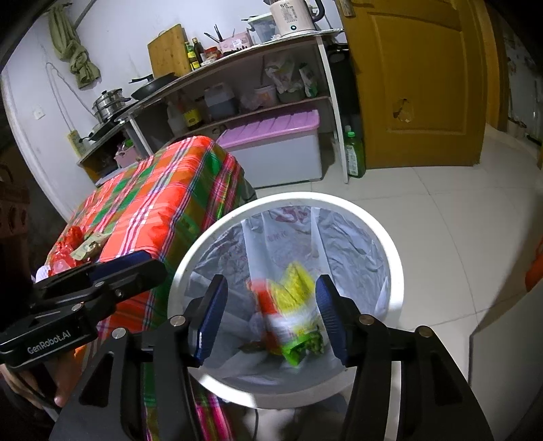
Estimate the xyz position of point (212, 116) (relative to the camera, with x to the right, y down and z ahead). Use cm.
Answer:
(-34.8, -67.3, 109.3)

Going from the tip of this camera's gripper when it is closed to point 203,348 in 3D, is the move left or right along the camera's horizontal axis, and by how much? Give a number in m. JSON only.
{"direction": "left", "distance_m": 0.027}

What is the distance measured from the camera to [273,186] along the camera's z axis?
3.689 ft

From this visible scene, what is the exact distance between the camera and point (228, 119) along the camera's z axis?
1.065 m

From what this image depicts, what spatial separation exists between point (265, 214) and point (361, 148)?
85.7 centimetres

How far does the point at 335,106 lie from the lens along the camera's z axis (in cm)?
71.0

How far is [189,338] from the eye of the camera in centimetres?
6.8

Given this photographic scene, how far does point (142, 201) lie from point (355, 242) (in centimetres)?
33.3

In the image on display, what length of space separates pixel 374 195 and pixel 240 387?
0.942 metres

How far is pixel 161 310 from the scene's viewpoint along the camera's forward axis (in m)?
0.193

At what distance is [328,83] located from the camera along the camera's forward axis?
2.109 feet

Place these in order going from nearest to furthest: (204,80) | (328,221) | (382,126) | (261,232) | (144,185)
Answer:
(328,221)
(261,232)
(144,185)
(382,126)
(204,80)

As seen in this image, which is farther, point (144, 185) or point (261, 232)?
point (144, 185)

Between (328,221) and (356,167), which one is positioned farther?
(356,167)

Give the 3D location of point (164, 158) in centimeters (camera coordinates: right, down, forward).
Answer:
(-25.2, -16.4, 43.1)

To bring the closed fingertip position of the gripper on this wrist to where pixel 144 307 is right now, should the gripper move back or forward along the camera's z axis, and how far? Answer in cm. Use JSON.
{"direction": "forward", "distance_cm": 4.4}

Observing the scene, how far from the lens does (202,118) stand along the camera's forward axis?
1144 mm

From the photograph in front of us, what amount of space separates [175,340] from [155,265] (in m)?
0.077

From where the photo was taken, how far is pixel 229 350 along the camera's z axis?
22.6 centimetres

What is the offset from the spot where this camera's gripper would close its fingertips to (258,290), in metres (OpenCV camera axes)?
(-0.019, 0.061, 0.187)

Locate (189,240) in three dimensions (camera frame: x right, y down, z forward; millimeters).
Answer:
(-116, 17, 286)

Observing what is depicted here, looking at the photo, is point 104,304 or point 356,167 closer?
point 104,304

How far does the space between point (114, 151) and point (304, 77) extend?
1.337 m

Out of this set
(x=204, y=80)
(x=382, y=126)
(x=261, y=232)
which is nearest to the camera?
(x=261, y=232)

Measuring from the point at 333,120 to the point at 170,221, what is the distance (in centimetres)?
119.6

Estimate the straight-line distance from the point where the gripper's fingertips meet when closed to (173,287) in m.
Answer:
0.148

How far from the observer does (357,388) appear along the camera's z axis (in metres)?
0.045
